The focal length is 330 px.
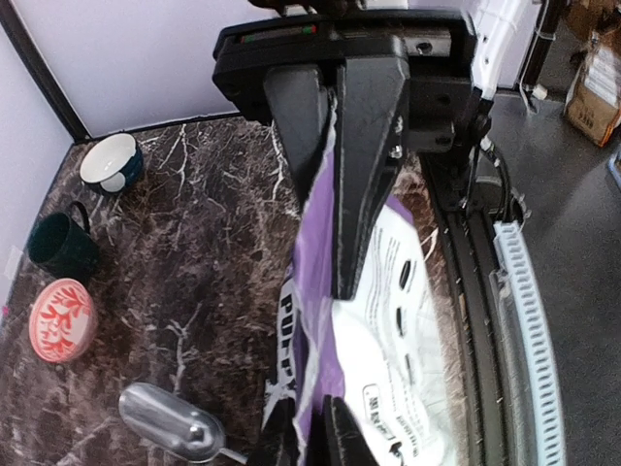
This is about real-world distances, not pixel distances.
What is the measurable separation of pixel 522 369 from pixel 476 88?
1.098 ft

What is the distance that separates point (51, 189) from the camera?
21.53 inches

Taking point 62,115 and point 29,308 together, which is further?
point 62,115

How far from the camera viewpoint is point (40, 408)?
1.078ft

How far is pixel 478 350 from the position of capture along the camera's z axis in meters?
0.336

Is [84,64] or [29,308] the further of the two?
[84,64]

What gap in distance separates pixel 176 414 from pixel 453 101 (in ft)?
1.159

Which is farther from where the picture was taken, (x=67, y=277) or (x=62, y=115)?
(x=62, y=115)

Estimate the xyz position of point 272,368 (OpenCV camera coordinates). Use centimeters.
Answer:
(-3.4, 14.9, 35.1)

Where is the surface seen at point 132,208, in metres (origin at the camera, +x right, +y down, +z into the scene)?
(-0.276, -0.043, 0.493)

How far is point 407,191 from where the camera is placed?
460 millimetres

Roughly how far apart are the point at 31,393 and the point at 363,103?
21.97 inches

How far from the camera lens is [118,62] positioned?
53.4 cm

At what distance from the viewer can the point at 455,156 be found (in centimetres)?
42.8

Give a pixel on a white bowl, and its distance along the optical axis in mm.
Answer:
(109,160), 477 mm

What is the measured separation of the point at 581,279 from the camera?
1.171 feet

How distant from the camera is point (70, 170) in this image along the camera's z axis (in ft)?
1.865

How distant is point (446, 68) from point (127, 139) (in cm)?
52.9

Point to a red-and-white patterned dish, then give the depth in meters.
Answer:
(59, 318), 0.375 meters

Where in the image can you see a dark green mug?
[59, 245]
